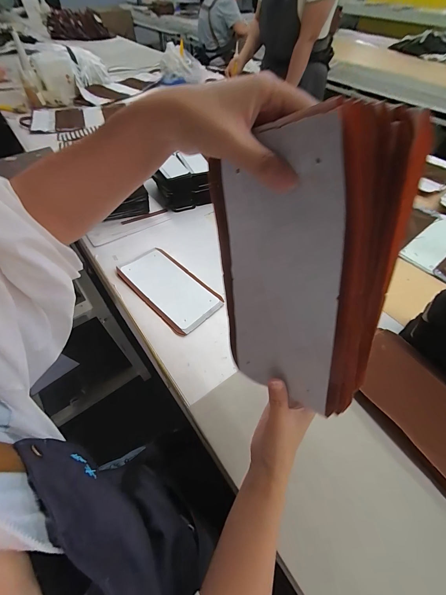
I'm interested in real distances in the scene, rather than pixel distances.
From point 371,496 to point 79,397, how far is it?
987mm

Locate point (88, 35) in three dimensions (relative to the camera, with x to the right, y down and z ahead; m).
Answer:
(-1.001, -1.950, 1.844)

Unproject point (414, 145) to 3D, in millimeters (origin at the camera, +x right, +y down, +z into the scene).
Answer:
(123, -98, 158)

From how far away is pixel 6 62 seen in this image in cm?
152.0

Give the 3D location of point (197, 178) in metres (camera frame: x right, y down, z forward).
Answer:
(-0.074, -0.344, 0.715)

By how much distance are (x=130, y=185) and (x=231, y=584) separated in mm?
435

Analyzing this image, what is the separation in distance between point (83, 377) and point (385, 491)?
0.924m

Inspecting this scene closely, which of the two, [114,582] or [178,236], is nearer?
[114,582]

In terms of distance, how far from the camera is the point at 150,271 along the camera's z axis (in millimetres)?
602

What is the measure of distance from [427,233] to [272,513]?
2.574 ft

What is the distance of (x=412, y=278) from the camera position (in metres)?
0.608

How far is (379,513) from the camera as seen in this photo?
1.266 feet

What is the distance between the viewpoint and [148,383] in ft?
3.637

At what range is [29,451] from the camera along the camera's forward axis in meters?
0.226

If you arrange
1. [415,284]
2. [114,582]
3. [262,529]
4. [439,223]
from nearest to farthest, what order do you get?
[114,582]
[262,529]
[415,284]
[439,223]

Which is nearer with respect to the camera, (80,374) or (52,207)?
(52,207)

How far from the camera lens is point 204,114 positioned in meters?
0.181

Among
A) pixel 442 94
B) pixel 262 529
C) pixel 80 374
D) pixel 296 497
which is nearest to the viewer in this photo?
pixel 262 529

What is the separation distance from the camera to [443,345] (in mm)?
435

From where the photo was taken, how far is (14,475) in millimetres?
207

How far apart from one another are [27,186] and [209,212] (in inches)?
20.83

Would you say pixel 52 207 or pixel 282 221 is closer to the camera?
pixel 282 221

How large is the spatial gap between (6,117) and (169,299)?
129.3cm
